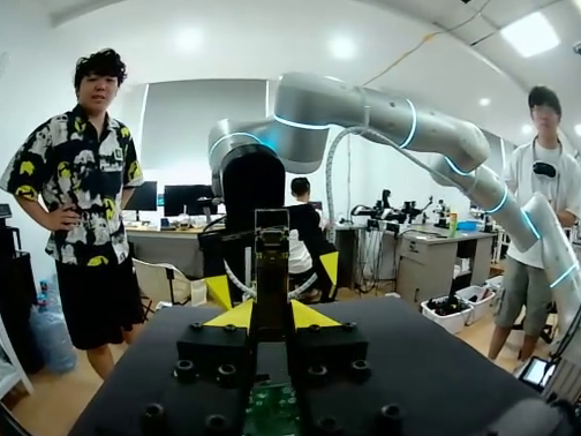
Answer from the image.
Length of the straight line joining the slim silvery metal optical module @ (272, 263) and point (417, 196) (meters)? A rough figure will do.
3.4
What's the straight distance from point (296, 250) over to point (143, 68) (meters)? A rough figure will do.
2.7
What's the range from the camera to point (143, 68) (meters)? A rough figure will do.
2.1
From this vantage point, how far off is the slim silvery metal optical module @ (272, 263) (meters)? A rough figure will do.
0.1
